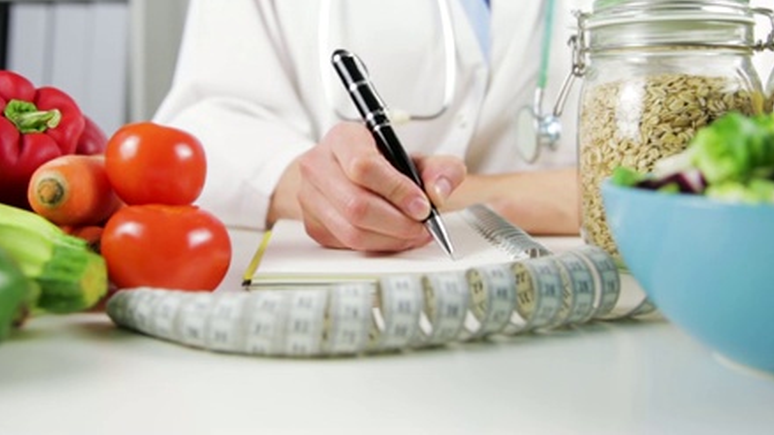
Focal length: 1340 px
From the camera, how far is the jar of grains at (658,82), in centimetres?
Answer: 83.9 centimetres
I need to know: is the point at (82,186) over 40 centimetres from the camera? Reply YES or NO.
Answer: YES
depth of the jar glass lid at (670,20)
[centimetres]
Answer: 82.2 centimetres
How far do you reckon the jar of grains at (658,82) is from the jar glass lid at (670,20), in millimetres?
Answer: 41 millimetres
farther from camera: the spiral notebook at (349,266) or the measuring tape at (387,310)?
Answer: The spiral notebook
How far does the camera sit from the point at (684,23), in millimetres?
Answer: 823 millimetres
